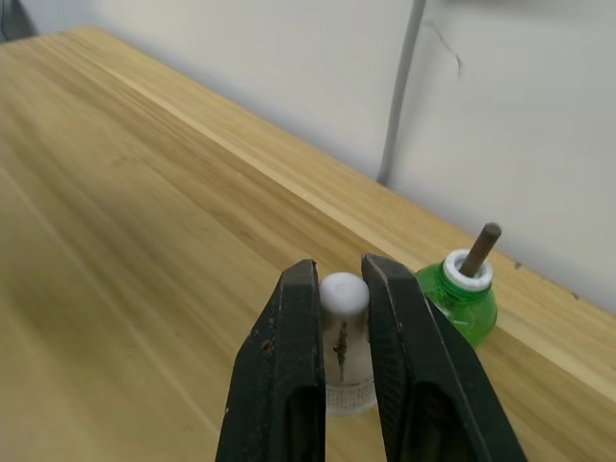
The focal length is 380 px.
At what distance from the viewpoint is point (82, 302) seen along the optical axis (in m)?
0.195

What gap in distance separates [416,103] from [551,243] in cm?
11.9

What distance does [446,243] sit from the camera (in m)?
0.243

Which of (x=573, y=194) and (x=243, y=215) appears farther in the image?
(x=243, y=215)

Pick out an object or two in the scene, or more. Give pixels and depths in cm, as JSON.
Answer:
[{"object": "small white cap", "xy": [344, 298], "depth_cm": 8.7}, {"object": "old bottle", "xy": [460, 294], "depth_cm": 16.2}]

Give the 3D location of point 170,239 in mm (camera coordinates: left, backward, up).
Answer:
(86, -230, -3)

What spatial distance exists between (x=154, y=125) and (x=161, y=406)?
9.47 inches

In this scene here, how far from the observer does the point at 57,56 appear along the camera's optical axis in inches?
16.36

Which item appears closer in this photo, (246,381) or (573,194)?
(246,381)

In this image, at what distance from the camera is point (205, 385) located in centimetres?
17.1

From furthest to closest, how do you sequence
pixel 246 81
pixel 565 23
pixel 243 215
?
pixel 246 81 → pixel 243 215 → pixel 565 23

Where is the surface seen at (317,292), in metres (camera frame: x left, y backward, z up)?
(-0.001, -0.079, -0.012)

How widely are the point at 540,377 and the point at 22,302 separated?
0.870 feet

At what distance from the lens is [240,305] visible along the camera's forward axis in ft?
0.659

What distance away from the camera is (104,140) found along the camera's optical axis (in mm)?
300

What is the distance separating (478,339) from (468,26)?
0.160m

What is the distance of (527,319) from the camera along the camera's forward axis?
0.208 meters

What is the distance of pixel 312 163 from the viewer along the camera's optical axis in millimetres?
294
